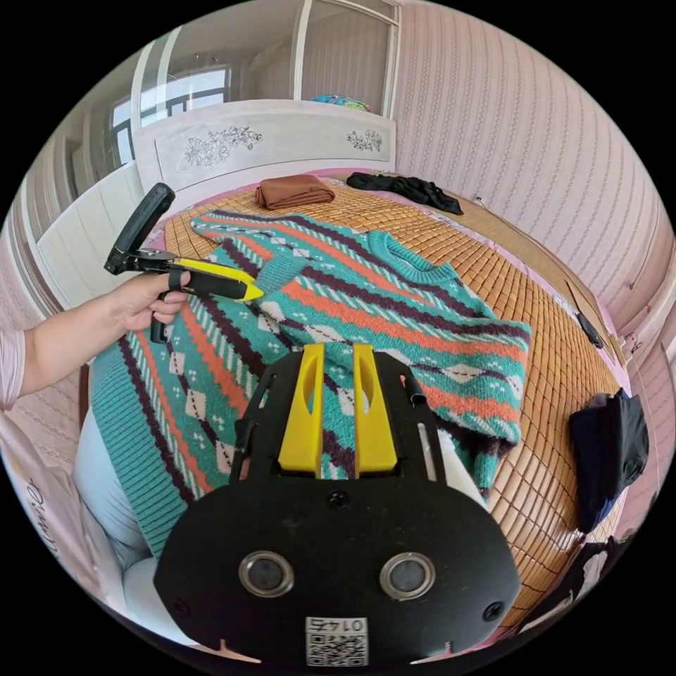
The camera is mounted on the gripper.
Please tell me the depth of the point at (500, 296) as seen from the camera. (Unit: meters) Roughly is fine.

0.35 m

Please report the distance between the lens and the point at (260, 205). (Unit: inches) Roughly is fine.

23 in

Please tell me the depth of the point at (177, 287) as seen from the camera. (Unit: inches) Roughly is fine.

7 in

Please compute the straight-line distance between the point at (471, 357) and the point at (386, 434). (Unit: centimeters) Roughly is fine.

20 cm

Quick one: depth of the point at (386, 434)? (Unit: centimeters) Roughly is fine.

7 cm

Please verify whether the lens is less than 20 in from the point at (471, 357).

Yes

